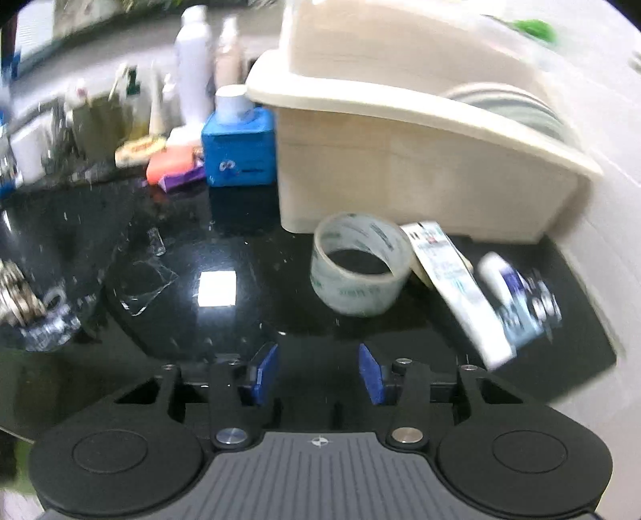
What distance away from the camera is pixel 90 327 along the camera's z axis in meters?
0.21

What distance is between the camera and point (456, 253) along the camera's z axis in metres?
0.29

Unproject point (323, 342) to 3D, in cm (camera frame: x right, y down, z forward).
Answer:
(0.1, 5.2, 23.6)

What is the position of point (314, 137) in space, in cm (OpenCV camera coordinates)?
(-0.6, -11.7, 22.8)

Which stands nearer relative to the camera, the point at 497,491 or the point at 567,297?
the point at 497,491

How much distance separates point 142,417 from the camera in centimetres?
5.8

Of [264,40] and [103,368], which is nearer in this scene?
[103,368]

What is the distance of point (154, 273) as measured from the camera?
26.2cm

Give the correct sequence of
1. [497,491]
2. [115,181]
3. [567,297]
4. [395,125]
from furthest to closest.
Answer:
[115,181], [567,297], [395,125], [497,491]

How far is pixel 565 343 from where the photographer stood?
25.5 cm

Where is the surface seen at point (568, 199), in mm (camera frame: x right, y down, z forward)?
(384, -123, 333)

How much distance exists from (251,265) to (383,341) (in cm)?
14.0

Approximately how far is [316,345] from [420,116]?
0.20 m

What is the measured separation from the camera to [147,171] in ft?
1.11

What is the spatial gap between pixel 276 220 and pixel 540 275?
35.0 cm

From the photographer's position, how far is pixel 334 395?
0.21 m

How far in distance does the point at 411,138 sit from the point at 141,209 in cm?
32.5

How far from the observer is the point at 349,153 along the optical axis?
0.24m

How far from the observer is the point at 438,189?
284 mm

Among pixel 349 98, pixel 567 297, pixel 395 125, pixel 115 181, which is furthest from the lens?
pixel 115 181

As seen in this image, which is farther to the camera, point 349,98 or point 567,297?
point 567,297

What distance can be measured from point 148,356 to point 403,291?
0.772 ft

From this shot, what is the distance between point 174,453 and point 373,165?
261 millimetres
